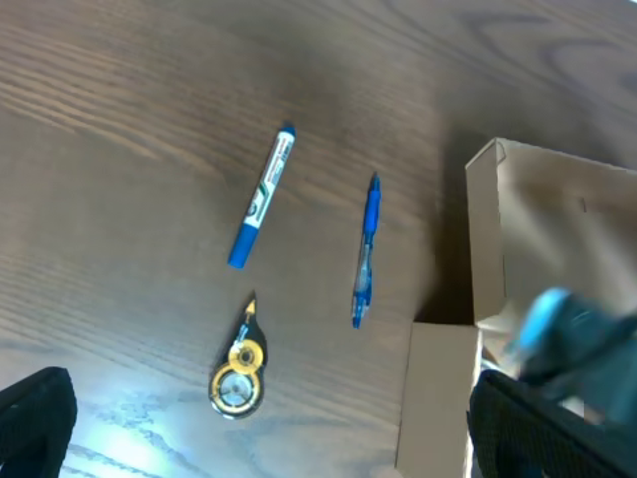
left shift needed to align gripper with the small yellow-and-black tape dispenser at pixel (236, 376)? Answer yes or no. Yes
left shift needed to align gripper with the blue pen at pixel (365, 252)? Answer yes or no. No
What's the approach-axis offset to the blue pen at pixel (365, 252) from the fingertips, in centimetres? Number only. 28.7
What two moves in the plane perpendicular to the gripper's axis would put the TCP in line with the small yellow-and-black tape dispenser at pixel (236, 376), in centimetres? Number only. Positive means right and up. -2.7, -19.0
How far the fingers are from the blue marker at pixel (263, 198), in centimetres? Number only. 29.9
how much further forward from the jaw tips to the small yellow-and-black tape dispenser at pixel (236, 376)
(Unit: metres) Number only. 0.204
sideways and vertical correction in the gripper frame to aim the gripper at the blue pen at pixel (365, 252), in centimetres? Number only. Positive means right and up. 9.0, -11.7
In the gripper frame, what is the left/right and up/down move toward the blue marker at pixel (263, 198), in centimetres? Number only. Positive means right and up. -0.5, -6.5
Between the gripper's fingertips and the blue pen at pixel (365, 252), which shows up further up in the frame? The blue pen at pixel (365, 252)
